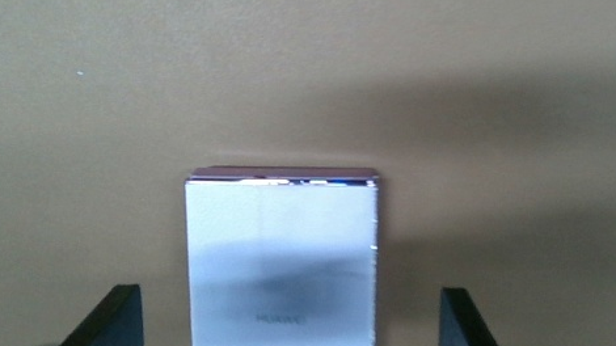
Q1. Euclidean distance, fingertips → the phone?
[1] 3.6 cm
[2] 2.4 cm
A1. 1

